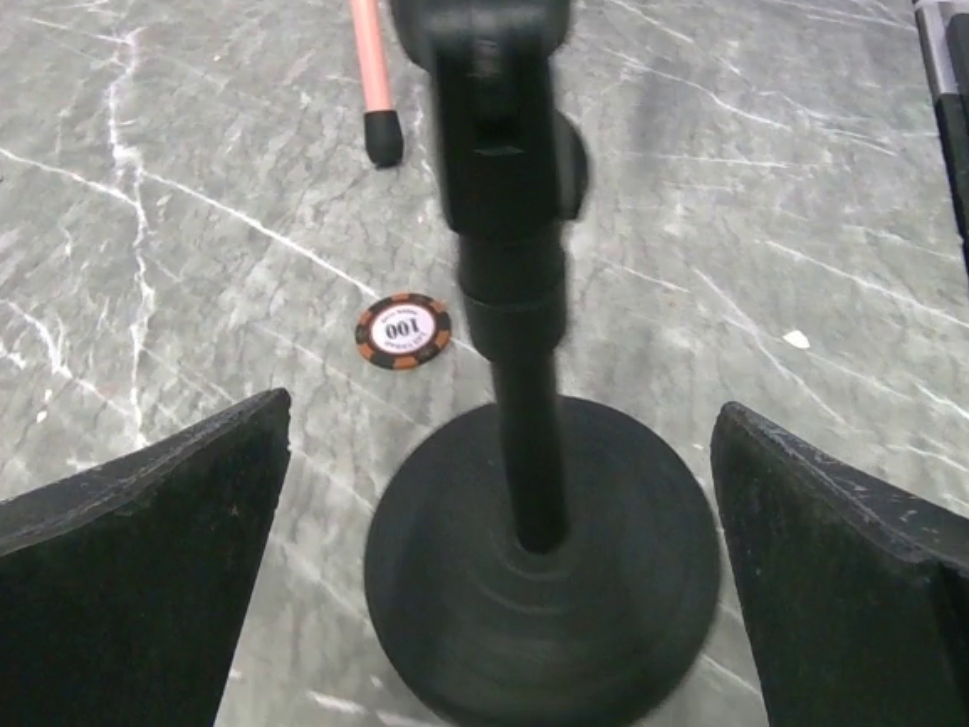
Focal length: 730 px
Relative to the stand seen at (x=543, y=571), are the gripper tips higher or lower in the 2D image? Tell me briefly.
The gripper tips are higher in the 2D image.
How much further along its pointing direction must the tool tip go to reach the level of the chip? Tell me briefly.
It's 114 millimeters.
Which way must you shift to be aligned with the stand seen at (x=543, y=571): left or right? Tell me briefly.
right
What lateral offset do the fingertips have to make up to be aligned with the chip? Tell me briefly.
Roughly 48 millimeters left.
